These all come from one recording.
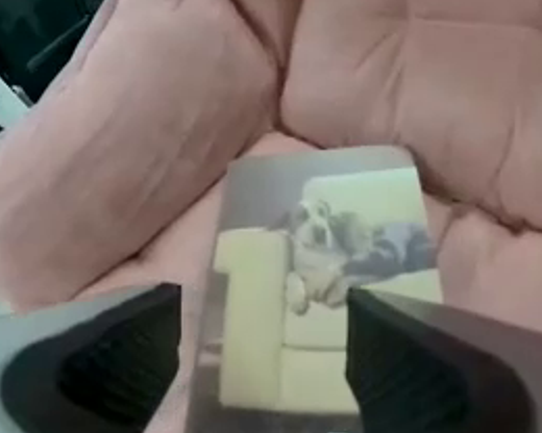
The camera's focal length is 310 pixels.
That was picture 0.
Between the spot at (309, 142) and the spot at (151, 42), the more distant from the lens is the spot at (309, 142).
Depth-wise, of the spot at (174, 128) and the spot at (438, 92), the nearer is the spot at (438, 92).
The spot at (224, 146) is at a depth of 31.8 cm.
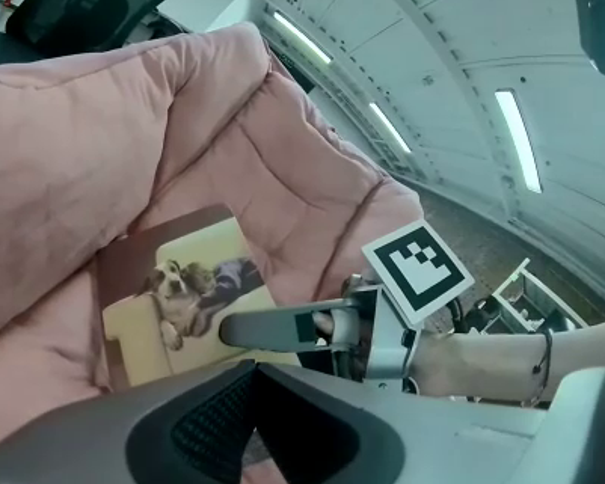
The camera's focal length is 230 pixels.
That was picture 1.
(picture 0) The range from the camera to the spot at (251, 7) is 28.2 cm.
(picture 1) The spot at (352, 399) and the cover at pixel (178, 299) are 15.9 cm apart.
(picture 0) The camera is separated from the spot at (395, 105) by 25.0 cm.
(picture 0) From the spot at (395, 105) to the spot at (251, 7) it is 18.4 cm.
